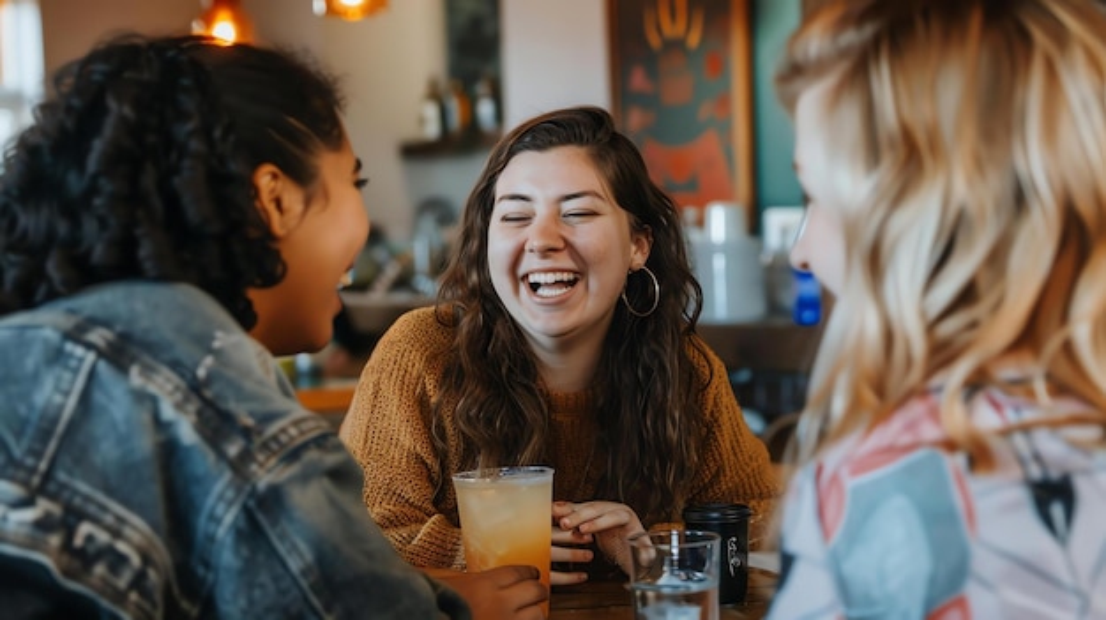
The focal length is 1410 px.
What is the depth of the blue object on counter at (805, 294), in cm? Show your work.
Edges: (806, 271), (806, 326)
Actual size ≈ 16.7 cm
Apparent size = 326 - 271 = 55 px
Depth = focal length * actual size / apparent size = 1410 * 16.7 / 55 = 428.1 cm
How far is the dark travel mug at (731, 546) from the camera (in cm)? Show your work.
Edges: (721, 503), (721, 604)
Actual size ≈ 12.1 cm
Apparent size = 604 - 503 = 101 px
Depth = focal length * actual size / apparent size = 1410 * 12.1 / 101 = 168.9 cm
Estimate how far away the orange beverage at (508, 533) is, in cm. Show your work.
Edges: (546, 467), (546, 586)
Actual size ≈ 13.7 cm
Apparent size = 586 - 467 = 119 px
Depth = focal length * actual size / apparent size = 1410 * 13.7 / 119 = 162.3 cm
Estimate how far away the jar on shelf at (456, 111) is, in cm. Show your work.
Edges: (455, 79), (460, 135)
Actual size ≈ 26.5 cm
Apparent size = sqrt((460 - 455)^2 + (135 - 79)^2) = 56 px
Depth = focal length * actual size / apparent size = 1410 * 26.5 / 56 = 667.2 cm
